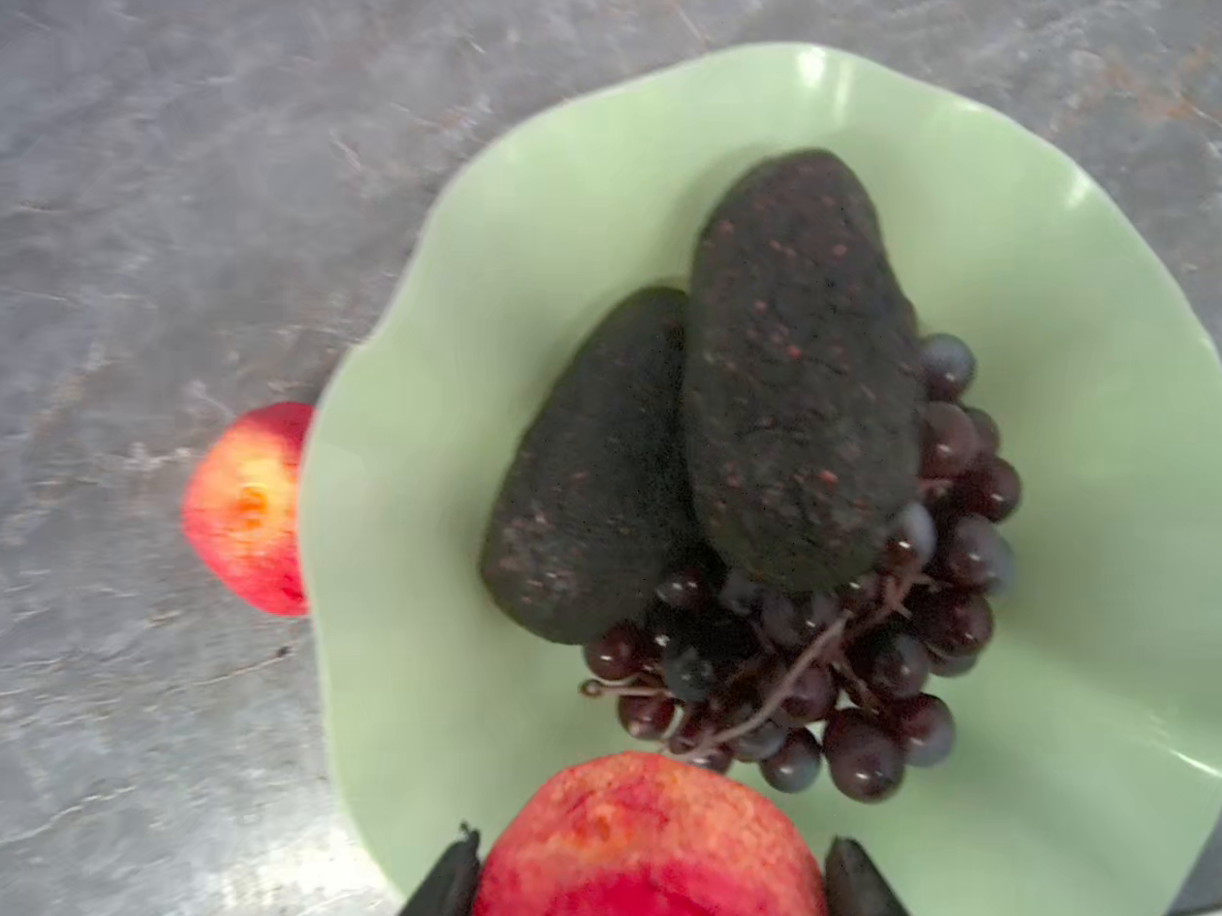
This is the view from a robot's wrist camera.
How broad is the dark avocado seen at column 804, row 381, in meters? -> about 0.04 m
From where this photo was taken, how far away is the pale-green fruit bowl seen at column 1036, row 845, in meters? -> about 0.17 m
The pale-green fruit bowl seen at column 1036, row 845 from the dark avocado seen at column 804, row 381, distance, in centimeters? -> about 13 cm
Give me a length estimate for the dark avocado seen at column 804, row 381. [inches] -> about 3 in
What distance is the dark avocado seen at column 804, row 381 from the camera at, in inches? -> about 4 in
